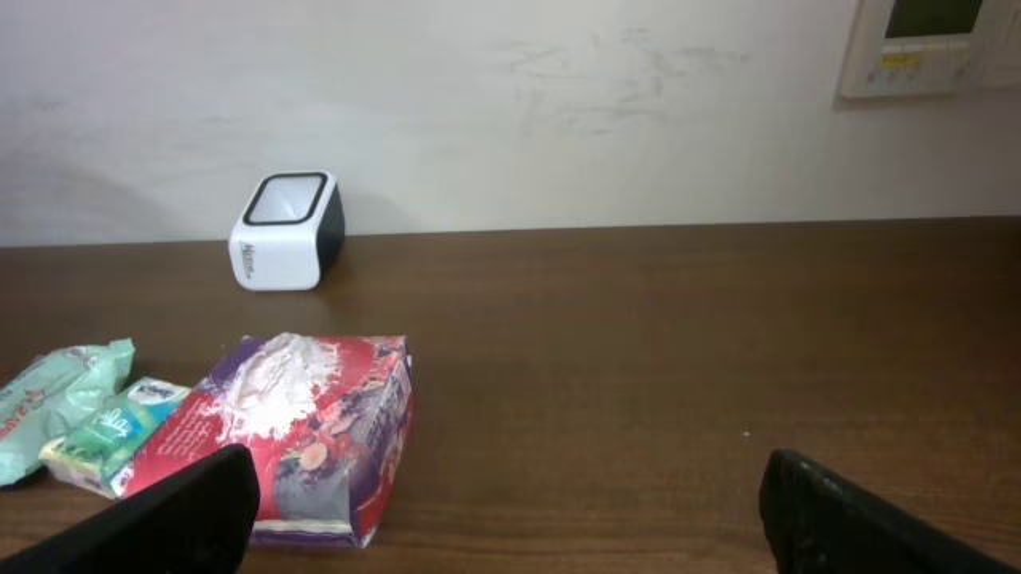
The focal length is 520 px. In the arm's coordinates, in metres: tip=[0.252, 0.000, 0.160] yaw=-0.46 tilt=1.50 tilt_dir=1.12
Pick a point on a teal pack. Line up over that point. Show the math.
Teal pack: pixel (86, 455)
Where the gripper would land: below the image
Offset right in the image ≈ -0.256 m
Offset up in the image ≈ 0.147 m
Image right, in the arm's axes = (cos(yaw), sin(yaw)) = (cos(-0.46), sin(-0.46)) = (0.896, -0.444)
Image up, in the arm's axes = (-sin(yaw), cos(yaw)) = (0.444, 0.896)
Move = offset right × image right + offset up × image up = -0.256 × (0.896, -0.444) + 0.147 × (0.444, 0.896) = (-0.164, 0.245) m
Target = tip + move = (0.252, 0.000) + (-0.164, 0.245) = (0.088, 0.245) m
Length of the move = √((-0.164)² + 0.245²) = 0.295 m
Lined up before the move (within 0.02 m)? 0.295 ≥ 0.02, so no
